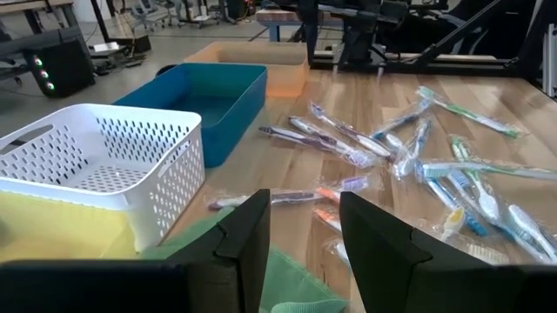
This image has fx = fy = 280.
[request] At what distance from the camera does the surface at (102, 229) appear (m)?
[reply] 0.243
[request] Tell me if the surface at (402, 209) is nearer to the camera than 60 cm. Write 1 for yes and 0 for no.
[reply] 1
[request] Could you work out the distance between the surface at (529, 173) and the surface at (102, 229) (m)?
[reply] 0.465
